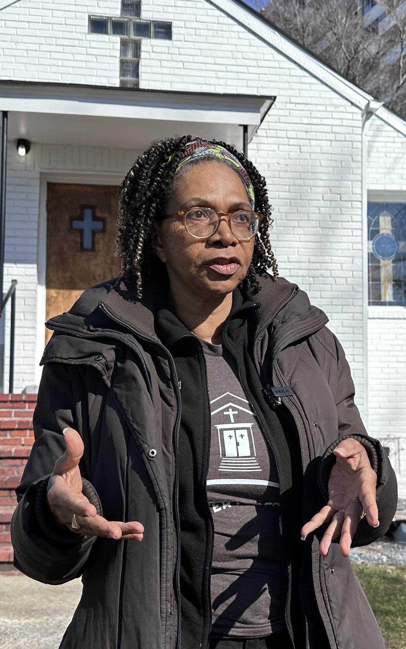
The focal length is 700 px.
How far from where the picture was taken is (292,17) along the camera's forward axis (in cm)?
2262

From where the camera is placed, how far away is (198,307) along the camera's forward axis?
200cm

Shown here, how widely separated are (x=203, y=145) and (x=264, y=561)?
1.17 meters

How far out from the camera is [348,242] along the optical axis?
8.55 m

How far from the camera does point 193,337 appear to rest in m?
1.85

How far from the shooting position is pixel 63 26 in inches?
330

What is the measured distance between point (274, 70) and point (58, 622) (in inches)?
272

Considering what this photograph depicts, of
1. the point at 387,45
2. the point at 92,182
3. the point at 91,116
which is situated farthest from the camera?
the point at 387,45

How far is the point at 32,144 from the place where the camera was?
809cm

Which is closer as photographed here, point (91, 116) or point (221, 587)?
point (221, 587)

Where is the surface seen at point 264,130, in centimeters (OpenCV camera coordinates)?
(75, -238, 856)

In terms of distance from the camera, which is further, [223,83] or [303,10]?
[303,10]

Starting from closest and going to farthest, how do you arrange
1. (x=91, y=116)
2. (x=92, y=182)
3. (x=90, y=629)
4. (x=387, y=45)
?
1. (x=90, y=629)
2. (x=91, y=116)
3. (x=92, y=182)
4. (x=387, y=45)

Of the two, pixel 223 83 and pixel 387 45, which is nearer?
pixel 223 83

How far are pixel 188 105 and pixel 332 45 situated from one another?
16965mm

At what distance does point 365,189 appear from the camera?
8750 millimetres

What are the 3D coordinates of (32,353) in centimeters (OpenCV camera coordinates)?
(-194, 33, 795)

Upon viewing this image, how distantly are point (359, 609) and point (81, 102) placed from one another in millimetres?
6422

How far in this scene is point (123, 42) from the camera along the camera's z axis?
853 cm

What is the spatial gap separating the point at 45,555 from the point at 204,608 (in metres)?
0.38

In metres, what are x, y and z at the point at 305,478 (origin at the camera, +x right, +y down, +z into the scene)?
(0.25, 0.37, 1.70)

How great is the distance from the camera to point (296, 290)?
81.7 inches

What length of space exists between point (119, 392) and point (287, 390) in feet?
1.40
